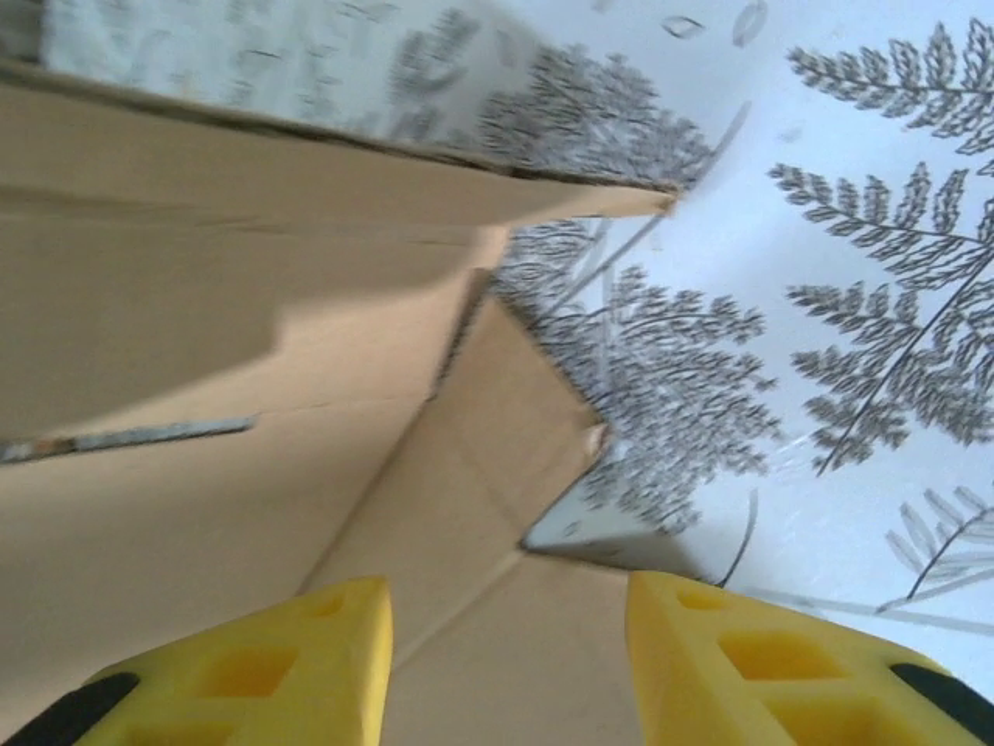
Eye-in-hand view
Looking at the gripper, is the box near <232, 389> off to its left or its right? Tell me briefly. Left for the box near <232, 389>.
image from the wrist: is it up or down to get on the box near <232, 389>
Tell me briefly. In the picture, up.
How far in front of the end effector tip, along its axis, is the box near <232, 389>? A rough figure will do. Tell me briefly. Around 5 cm to go.
